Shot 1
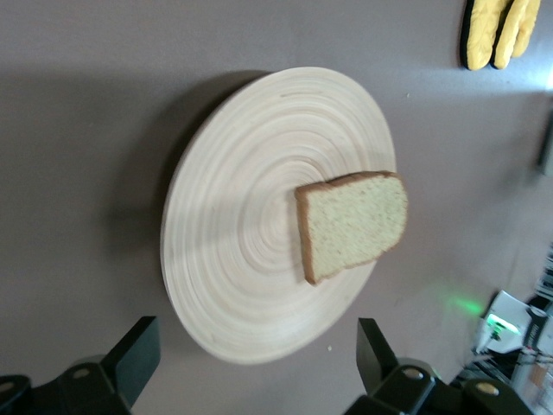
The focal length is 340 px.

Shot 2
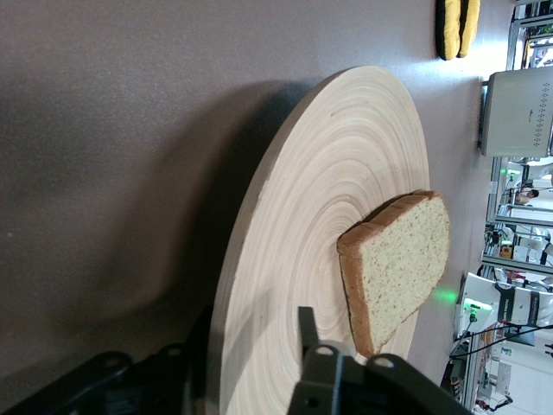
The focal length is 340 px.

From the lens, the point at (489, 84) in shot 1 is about 63 cm away.
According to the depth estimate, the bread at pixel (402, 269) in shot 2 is 30 cm from the camera.
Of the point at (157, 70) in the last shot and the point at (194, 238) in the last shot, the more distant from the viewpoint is the point at (194, 238) in the last shot.
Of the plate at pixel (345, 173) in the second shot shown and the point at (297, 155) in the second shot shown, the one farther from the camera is the plate at pixel (345, 173) in the second shot shown.
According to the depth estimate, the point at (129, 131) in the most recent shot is 13 cm from the camera.
